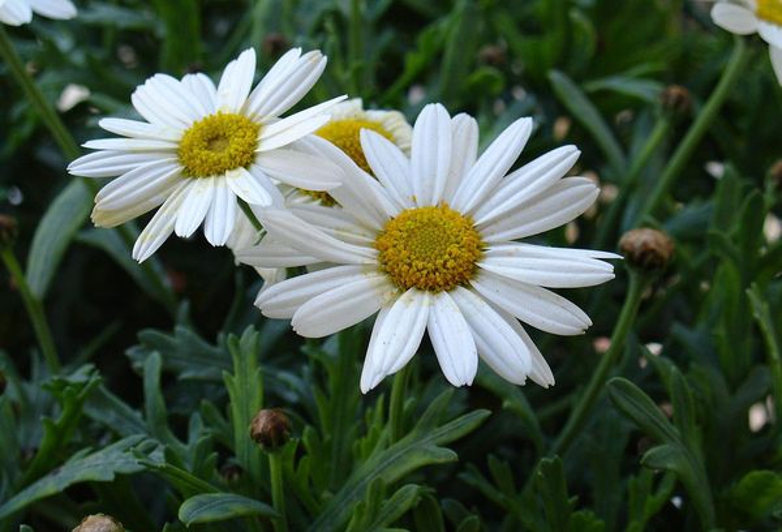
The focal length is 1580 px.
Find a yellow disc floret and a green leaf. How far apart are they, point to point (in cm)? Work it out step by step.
Yellow disc floret: at (429, 249), depth ≈ 24.0 cm
Green leaf: at (56, 235), depth ≈ 34.2 cm
Gap in the image plane ≈ 7.8 cm
Depth gap = 34.2 − 24.0 = 10.2 cm
Total distance = √(gap in the image plane² + depth gap²) = √(7.8² + 10.2²) = 12.8 cm
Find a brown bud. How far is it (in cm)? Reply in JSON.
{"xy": [647, 249], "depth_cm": 28.2}
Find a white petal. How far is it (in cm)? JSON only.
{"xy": [532, 304], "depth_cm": 23.4}
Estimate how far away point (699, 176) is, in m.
0.41
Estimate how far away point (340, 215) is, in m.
0.24
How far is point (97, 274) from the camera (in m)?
0.41
